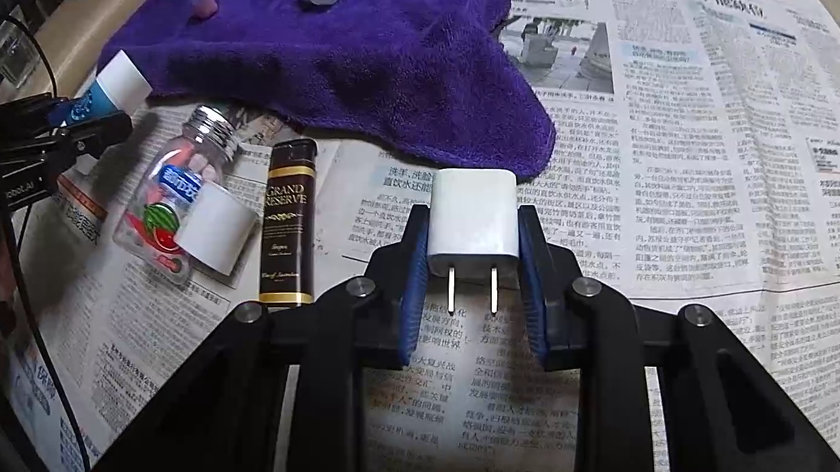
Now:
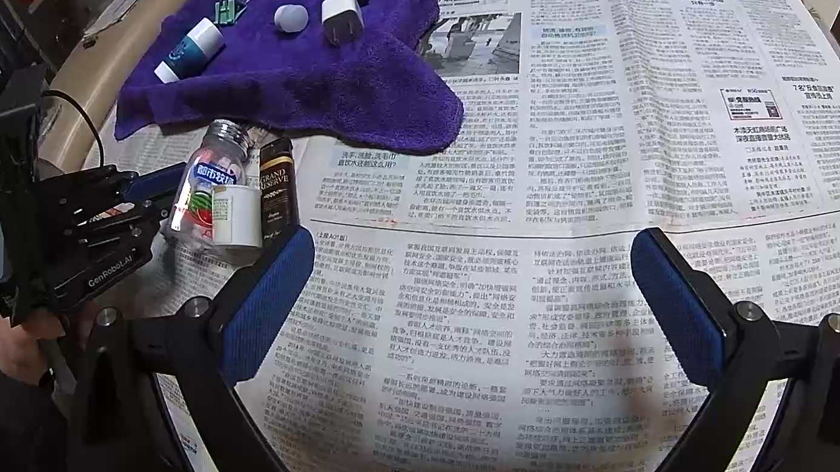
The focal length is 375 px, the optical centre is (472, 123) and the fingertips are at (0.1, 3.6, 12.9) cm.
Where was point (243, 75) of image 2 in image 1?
[260, 46]
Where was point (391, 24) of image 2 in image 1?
[471, 9]
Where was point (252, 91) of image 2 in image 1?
[269, 68]
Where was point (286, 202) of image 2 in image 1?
[299, 233]
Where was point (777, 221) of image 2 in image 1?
out of view
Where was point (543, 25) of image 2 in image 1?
[632, 42]
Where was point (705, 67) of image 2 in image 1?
[791, 113]
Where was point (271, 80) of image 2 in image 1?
[298, 58]
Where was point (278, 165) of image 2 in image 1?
[294, 177]
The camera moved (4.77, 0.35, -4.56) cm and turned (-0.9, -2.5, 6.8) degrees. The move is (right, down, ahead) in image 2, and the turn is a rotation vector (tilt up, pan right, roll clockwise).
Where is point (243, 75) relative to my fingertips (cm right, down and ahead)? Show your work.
Same point in image 1: (260, 46)
Lens distortion: too large to triangulate
Depth ~ 20.8 cm
Right of the camera ~ -14.8 cm
Down from the camera ~ -3.1 cm
Offset = (right, down, depth) - fingertips = (-14.8, -3.1, 20.8) - (0.1, 3.6, 12.9) = (-14.9, -6.7, 7.9) cm
Between the fingers? no
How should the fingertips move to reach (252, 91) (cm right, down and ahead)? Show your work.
Same point in image 1: (269, 68)
Lens distortion: too large to triangulate
Depth ~ 20.7 cm
Right of the camera ~ -14.0 cm
Down from the camera ~ -2.0 cm
Offset = (right, down, depth) - fingertips = (-14.0, -2.0, 20.7) - (0.1, 3.6, 12.9) = (-14.1, -5.6, 7.8) cm
Between the fingers? no
